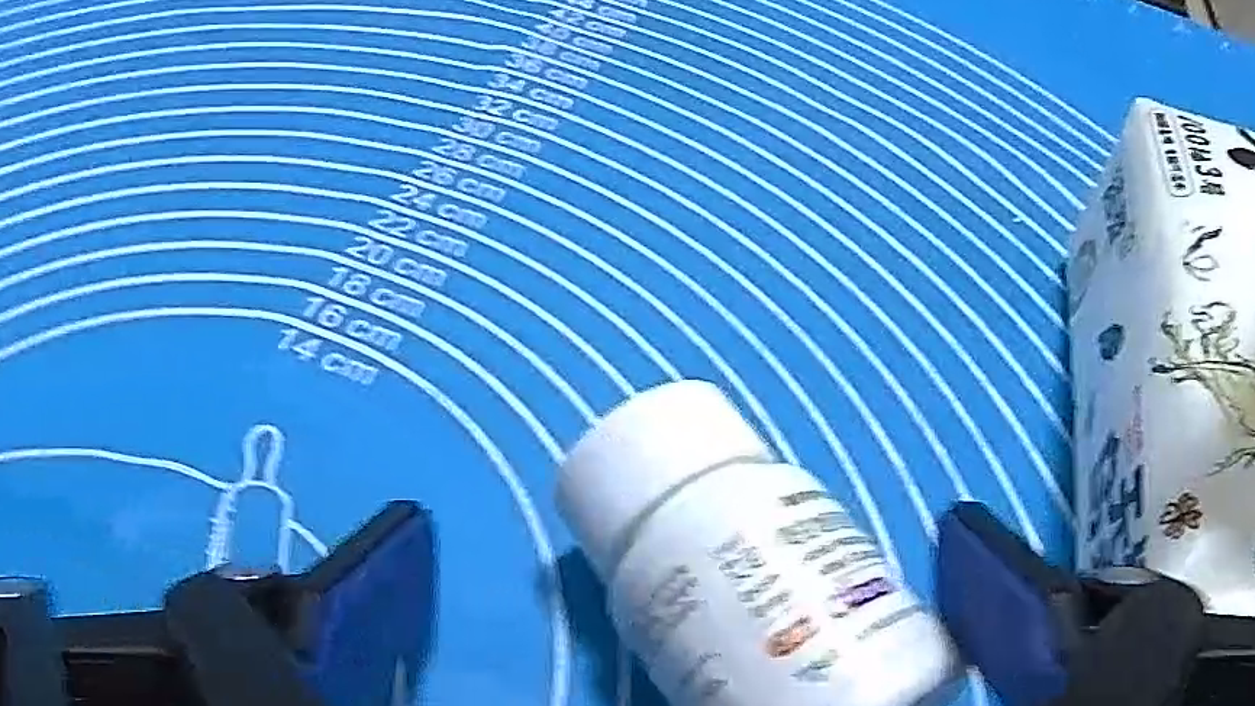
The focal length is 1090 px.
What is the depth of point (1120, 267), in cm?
19.7
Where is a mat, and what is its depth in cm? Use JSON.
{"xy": [189, 157], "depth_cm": 22.9}
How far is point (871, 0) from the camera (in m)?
0.328
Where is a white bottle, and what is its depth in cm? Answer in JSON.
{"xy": [770, 590], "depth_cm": 13.1}
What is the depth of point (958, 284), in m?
0.238
